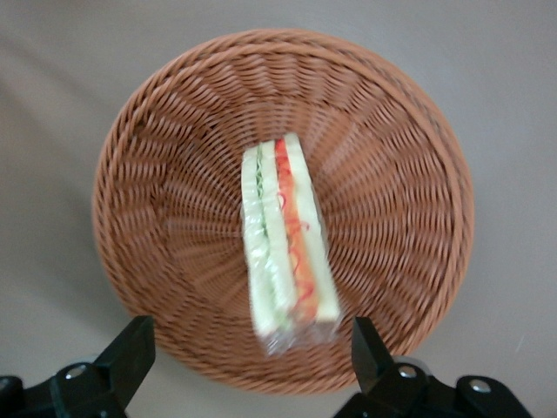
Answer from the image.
The spot at (205, 384) vs the spot at (432, 263): how much deeper into the scene is the first? Answer: 10.7 cm.
camera to the spot at (403, 48) distance pls Answer: 26.1 cm.
Given the spot at (65, 99) and the spot at (137, 353), return the one farther from the camera. Answer: The spot at (65, 99).
What's the straight distance from the spot at (432, 263) over to the spot at (137, 353)? Answer: 22.4 cm.
What's the distance from my viewpoint to the spot at (448, 217)? Answer: 25.0 cm.
Straight-line distance, the spot at (65, 99) to the spot at (205, 384)? Answer: 32.0 cm.
Need depth of the spot at (93, 122) from the camera. Answer: 30.2 cm.
